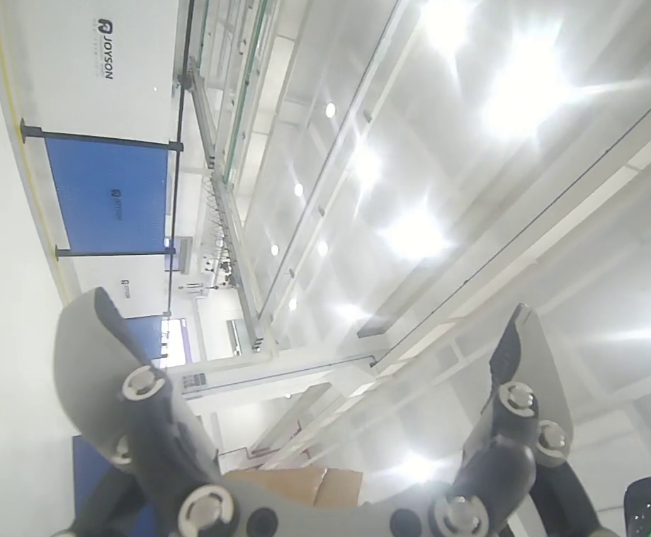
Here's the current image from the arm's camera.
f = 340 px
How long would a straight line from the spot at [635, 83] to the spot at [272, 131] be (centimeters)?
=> 575.6 cm
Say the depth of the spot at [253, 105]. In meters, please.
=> 6.680 m
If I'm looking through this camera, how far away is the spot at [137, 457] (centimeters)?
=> 6.9 cm
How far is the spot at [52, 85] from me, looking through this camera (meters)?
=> 2.500 m
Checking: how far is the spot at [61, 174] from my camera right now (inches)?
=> 118.5 in
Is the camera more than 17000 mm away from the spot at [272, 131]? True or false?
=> False
